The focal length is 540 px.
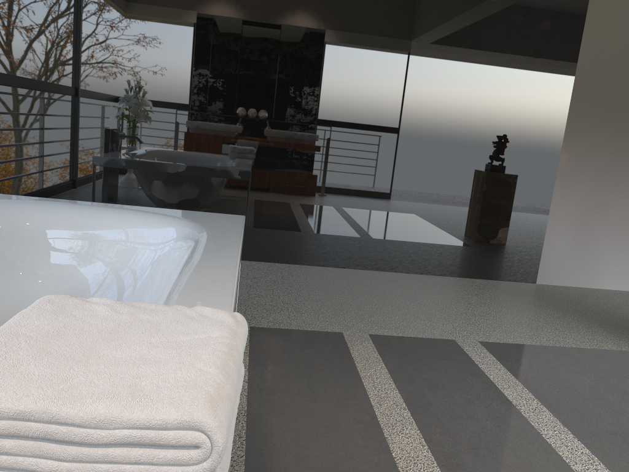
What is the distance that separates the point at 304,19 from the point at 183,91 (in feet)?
2.92

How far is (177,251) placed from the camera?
79.4 inches

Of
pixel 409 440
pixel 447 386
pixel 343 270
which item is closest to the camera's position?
pixel 409 440

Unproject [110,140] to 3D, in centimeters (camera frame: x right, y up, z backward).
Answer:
(-129, 57, -344)

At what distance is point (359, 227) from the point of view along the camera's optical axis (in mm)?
3713

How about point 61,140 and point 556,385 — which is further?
point 61,140

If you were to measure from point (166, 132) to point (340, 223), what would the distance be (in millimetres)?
1280

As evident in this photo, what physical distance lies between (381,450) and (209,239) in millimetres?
872

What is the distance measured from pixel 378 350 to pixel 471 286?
1.49 m

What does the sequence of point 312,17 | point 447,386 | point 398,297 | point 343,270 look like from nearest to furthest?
point 447,386 < point 398,297 < point 312,17 < point 343,270

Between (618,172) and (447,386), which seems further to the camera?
(618,172)

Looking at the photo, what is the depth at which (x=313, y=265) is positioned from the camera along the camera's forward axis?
12.2 ft

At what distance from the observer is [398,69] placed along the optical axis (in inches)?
139

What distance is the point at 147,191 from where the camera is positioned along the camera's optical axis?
11.5 feet

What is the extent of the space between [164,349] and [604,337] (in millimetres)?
2855

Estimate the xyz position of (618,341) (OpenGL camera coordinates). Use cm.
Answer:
(159, -58, -285)

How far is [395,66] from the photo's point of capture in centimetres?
353

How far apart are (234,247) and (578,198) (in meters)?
2.96

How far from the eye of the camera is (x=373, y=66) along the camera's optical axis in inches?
139

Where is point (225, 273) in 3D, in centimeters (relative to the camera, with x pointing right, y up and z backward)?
(-24, -12, -148)

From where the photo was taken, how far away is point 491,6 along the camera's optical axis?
11.6 feet

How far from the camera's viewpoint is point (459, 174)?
146 inches

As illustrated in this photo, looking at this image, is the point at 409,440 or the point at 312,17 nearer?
the point at 409,440
